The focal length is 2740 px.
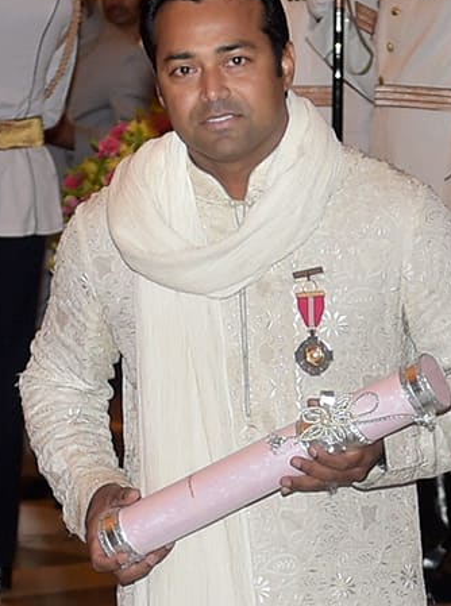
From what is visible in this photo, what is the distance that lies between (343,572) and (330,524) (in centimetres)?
6

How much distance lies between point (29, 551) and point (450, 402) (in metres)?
5.02

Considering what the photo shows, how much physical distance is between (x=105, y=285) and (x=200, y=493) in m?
0.47

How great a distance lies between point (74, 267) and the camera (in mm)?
3609

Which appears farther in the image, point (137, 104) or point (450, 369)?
point (137, 104)

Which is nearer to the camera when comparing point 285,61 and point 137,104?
point 285,61

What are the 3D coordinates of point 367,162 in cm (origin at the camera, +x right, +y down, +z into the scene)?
(18, -18, 351)

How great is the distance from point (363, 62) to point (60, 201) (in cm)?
93

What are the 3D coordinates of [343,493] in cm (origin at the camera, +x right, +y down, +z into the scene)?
(15, 24, 342)

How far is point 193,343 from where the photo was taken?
3.44 metres

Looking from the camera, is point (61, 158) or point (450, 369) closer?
point (450, 369)

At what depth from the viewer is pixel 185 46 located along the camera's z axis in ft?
11.1

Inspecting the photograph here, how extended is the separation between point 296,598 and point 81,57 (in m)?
7.37

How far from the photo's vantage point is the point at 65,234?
3640 millimetres

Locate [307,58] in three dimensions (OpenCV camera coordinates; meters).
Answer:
(0.23, -0.68, 7.66)

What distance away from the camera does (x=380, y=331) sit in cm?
345

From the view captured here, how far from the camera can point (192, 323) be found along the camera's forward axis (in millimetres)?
3445

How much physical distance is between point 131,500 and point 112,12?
7.33 metres

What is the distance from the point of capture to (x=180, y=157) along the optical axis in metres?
3.55

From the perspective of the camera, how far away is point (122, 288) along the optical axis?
356 cm

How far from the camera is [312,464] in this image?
10.2ft
